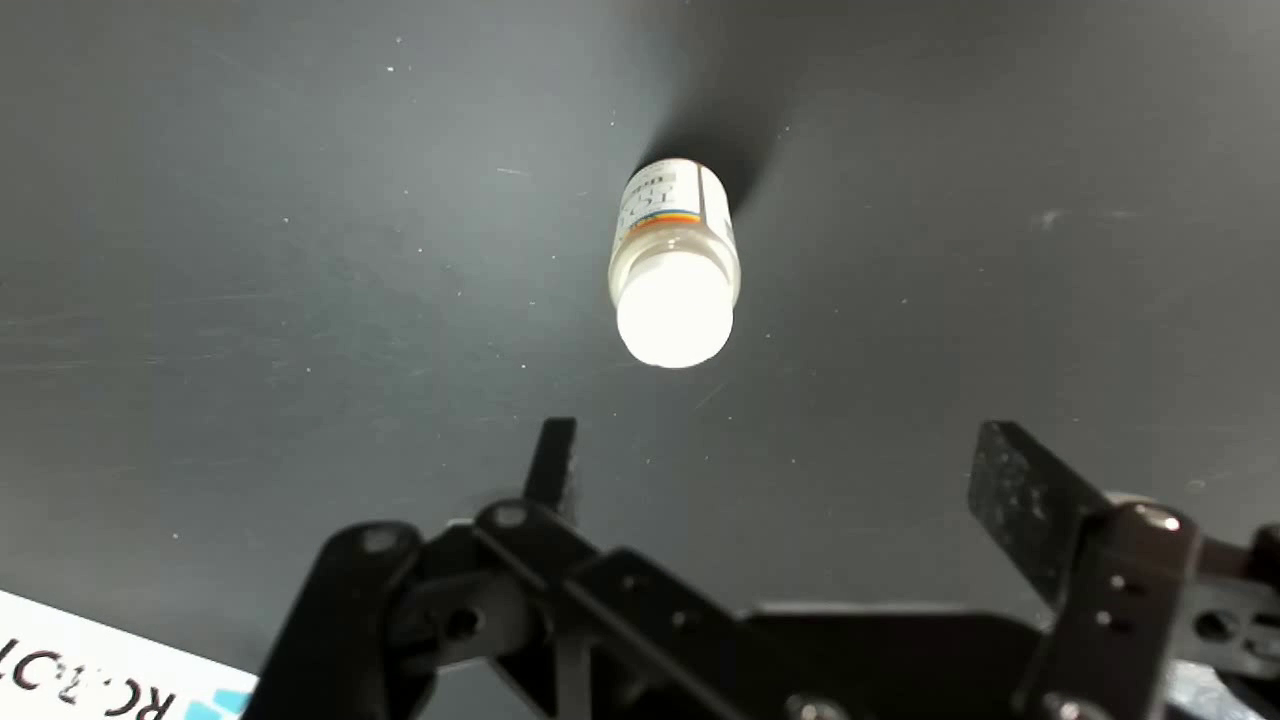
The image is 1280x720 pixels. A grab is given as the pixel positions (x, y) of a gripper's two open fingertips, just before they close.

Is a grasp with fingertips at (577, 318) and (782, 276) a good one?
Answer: Yes

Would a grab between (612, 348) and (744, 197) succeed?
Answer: Yes

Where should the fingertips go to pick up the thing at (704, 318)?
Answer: [[582, 273], [768, 273]]

